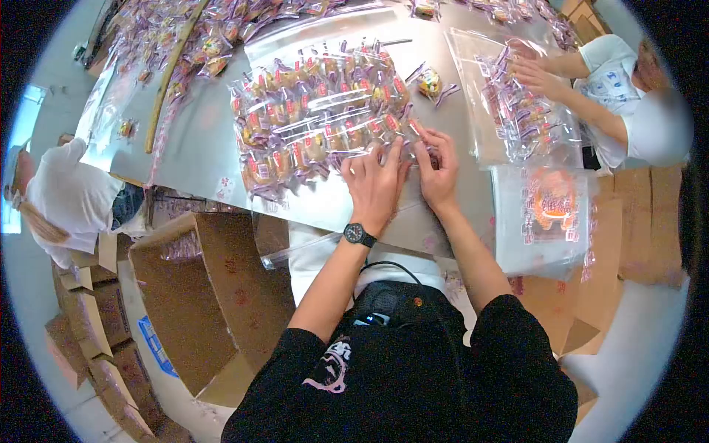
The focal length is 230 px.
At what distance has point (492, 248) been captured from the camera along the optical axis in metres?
0.409

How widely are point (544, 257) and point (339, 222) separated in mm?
511

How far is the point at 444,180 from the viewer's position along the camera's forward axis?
0.350 m

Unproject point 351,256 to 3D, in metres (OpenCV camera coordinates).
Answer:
(0.003, 0.058, 0.359)

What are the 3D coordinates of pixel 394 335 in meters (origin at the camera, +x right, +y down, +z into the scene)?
(0.085, 0.222, 0.388)

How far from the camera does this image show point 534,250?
1.301 feet

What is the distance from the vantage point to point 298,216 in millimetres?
431

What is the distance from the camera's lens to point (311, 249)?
52.9 cm

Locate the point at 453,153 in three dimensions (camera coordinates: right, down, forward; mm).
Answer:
(176, -112, 347)

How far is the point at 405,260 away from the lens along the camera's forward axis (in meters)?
0.509

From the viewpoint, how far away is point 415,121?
0.351m

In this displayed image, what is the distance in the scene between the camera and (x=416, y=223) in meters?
0.413

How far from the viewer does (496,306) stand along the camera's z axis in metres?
0.294
